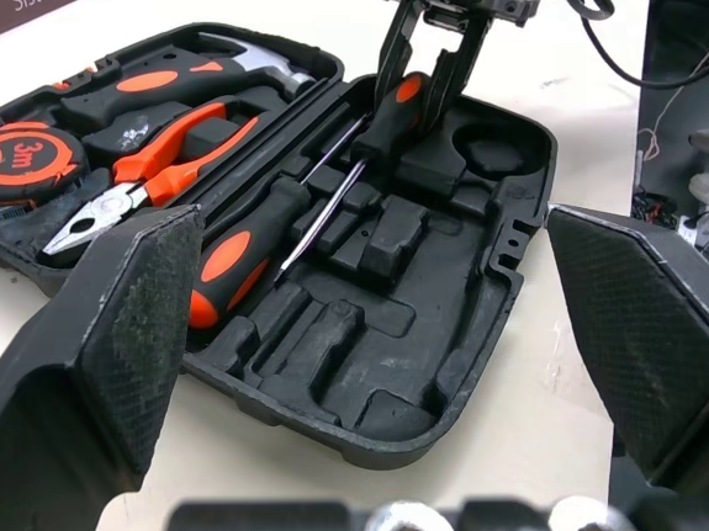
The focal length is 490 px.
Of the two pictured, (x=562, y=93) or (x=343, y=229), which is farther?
(x=562, y=93)

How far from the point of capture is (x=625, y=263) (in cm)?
7.4

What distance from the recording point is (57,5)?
0.442 meters

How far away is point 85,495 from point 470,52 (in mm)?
271

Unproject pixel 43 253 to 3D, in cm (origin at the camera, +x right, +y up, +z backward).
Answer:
(-13.4, 0.5, -20.9)

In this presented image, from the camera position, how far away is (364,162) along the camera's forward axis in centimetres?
26.0

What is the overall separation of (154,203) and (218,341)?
3.38 inches

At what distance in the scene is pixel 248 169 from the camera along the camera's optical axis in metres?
0.249

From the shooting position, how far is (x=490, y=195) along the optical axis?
0.907 ft

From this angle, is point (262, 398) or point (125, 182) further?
point (125, 182)

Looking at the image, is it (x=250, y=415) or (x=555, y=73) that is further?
(x=555, y=73)

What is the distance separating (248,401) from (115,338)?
127 millimetres

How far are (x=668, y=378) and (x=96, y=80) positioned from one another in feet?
1.075

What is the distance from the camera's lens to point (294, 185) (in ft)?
0.806

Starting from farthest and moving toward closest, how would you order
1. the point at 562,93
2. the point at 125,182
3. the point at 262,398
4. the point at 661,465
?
1. the point at 562,93
2. the point at 125,182
3. the point at 262,398
4. the point at 661,465

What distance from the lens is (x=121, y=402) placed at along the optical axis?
63mm

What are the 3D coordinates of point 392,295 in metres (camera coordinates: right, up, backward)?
(0.019, -0.014, -0.239)

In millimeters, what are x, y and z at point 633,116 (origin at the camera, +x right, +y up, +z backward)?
(226, 121, -392)

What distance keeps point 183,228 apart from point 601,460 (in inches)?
7.83

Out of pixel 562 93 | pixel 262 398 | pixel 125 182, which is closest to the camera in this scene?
pixel 262 398

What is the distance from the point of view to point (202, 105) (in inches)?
11.38

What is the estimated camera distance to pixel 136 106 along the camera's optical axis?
0.283 m
